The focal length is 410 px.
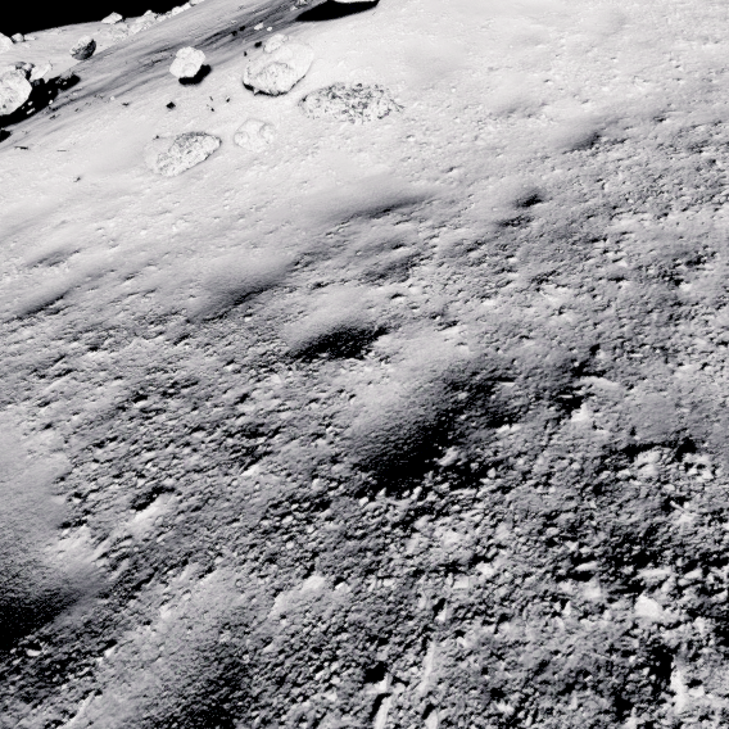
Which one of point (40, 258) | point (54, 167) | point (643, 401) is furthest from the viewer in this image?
point (54, 167)

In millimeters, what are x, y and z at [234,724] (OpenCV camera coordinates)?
(-460, 1280, 1523)

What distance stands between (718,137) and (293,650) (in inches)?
212

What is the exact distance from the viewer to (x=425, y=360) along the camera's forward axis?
2.60 m

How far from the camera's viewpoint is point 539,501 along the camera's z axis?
1826 millimetres

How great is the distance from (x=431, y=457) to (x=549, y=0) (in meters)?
7.33

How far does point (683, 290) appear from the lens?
2.56 metres

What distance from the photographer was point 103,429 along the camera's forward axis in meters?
2.75

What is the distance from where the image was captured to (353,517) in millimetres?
1975

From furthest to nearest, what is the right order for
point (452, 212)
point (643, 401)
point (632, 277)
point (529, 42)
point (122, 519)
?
point (529, 42) > point (452, 212) > point (632, 277) > point (122, 519) > point (643, 401)

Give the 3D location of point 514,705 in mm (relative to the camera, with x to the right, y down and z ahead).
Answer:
(497, 1122, 1377)

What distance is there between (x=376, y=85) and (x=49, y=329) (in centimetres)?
474

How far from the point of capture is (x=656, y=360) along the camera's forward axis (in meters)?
2.22

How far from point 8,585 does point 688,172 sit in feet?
18.2

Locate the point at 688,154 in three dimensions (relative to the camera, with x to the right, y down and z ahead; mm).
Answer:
(3033, -1963, 3674)

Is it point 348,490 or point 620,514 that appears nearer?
point 620,514

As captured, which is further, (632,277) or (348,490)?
(632,277)

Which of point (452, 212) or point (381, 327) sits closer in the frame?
point (381, 327)

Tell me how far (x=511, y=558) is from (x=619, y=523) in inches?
18.7

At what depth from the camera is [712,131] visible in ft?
12.7

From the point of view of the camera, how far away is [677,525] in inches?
64.2

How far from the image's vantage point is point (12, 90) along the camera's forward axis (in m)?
8.44

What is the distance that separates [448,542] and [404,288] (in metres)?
1.92
